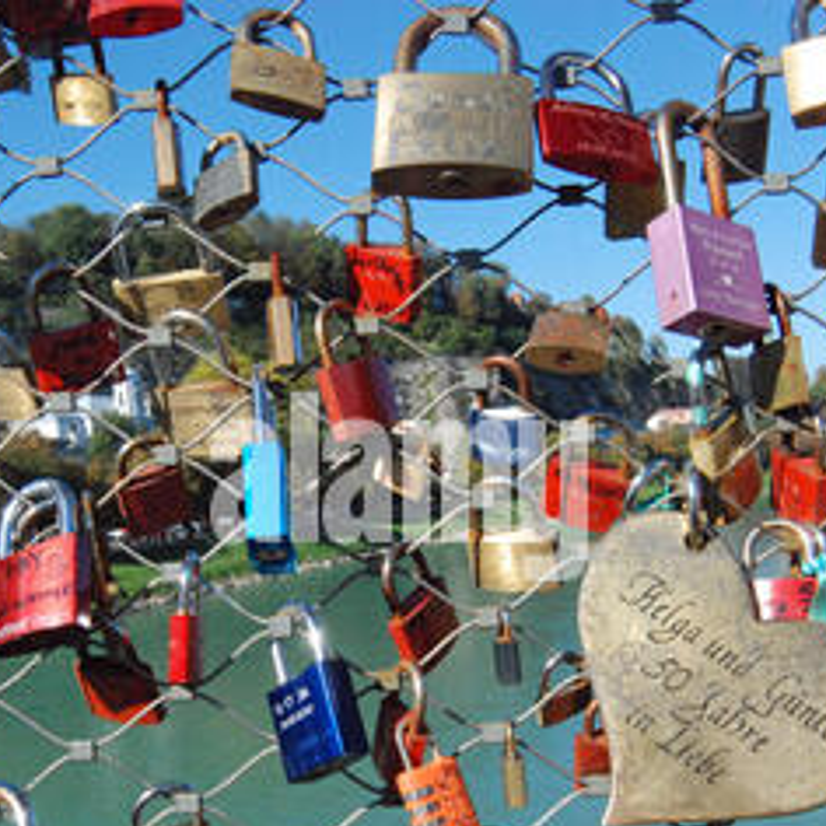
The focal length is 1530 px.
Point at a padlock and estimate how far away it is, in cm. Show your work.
Pixel: (701, 250)
Edge pixels: (666, 106), (726, 341)
Size in the image = √((726 − 666)² + (341 − 106)²) = 243 px
Real size ≈ 8.4 cm
Distance = focal length × real size ÷ size in the image = 1530 × 8.4 ÷ 243 = 52.9 cm
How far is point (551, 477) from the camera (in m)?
0.595
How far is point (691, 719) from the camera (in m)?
0.510
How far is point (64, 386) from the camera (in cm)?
61.3
